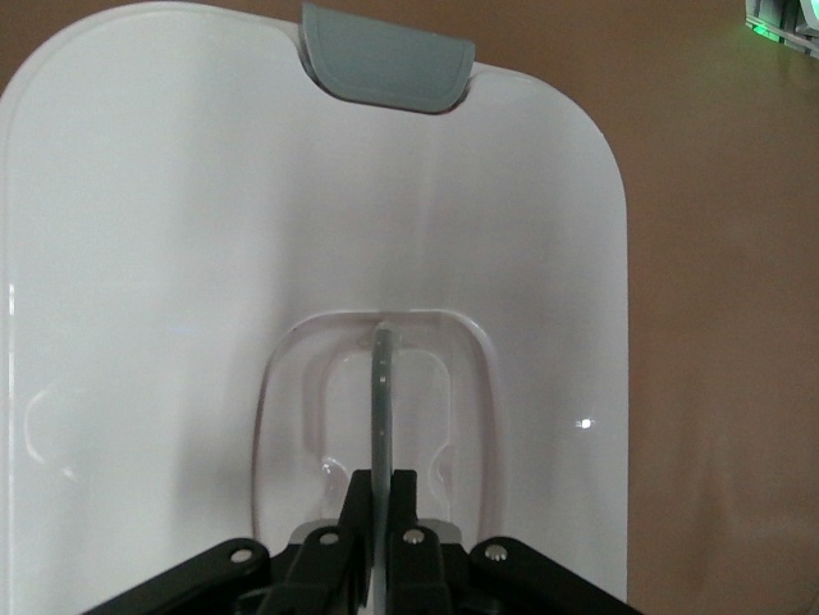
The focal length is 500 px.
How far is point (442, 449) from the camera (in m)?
0.21
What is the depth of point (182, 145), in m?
0.17
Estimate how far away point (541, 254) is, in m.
0.21
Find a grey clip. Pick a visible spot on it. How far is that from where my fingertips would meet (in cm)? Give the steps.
Where the fingertips would meet: pixel (382, 500), depth: about 16.4 cm
Grey clip: pixel (384, 59), depth: about 19.3 cm
Ahead = object depth - fingertip depth = 19.3 - 16.4 = 2.9 cm
Right of the fingertips: about -0.1 cm
Down from the fingertips: about -16.1 cm
Total distance = sqrt(ahead^2 + right^2 + down^2) = sqrt(2.9^2 + (-0.1)^2 + (-16.1)^2) = 16.4 cm
